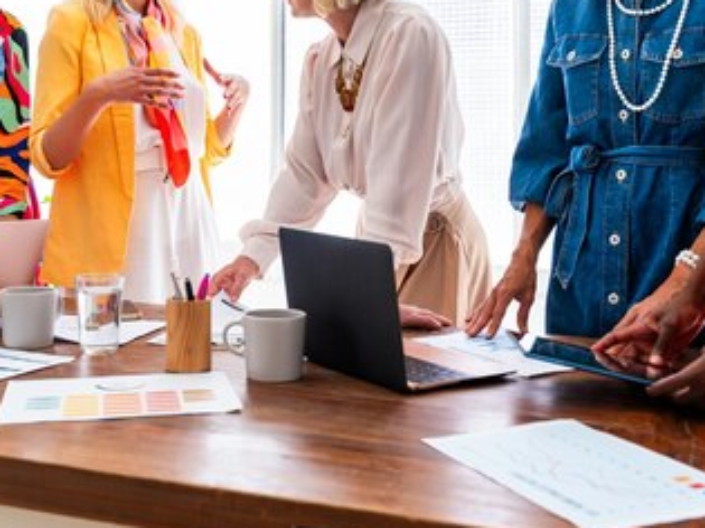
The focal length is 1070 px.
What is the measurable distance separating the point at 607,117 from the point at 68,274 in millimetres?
1265

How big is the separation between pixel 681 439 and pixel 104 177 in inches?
62.0

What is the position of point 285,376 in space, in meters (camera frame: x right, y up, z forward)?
(-0.09, -0.15, 1.44)

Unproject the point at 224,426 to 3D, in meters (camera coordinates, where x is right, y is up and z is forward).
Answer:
(-0.15, -0.19, 1.24)

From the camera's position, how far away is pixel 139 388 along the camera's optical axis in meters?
1.39

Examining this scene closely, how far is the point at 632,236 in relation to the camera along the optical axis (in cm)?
176

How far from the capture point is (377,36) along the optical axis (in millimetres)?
2026

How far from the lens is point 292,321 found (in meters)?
1.44

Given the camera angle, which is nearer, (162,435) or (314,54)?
(162,435)

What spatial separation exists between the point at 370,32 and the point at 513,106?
7.77ft

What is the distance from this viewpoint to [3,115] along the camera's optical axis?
2536mm

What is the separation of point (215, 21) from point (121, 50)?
2409 millimetres

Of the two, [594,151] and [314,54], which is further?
[314,54]

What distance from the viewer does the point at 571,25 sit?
184 cm

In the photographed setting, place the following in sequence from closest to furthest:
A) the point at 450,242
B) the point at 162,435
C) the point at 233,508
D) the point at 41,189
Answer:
the point at 233,508 → the point at 162,435 → the point at 450,242 → the point at 41,189

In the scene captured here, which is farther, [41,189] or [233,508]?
[41,189]

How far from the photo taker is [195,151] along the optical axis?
2586 millimetres

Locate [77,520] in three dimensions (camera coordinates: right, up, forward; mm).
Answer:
(-287, -266, 1118)

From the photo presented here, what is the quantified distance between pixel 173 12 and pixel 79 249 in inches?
25.8

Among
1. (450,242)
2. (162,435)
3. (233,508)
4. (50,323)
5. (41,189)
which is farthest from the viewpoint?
(41,189)

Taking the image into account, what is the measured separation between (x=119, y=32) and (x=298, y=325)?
126cm

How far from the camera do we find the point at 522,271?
1.80 meters

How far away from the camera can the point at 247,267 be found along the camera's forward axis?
6.64ft
